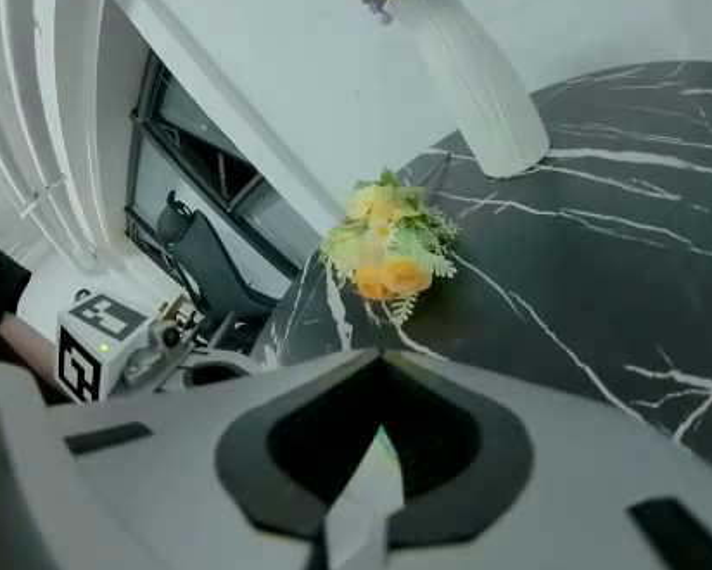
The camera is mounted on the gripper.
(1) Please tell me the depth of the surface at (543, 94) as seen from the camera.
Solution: approx. 30cm
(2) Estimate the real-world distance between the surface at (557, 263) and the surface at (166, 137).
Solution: approx. 190cm
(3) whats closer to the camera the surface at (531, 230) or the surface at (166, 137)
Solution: the surface at (531, 230)
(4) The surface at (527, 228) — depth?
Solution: approx. 20cm
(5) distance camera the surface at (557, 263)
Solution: approx. 16cm
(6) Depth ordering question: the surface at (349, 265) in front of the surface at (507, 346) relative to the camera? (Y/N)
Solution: N
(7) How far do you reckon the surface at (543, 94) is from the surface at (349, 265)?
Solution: approx. 45cm
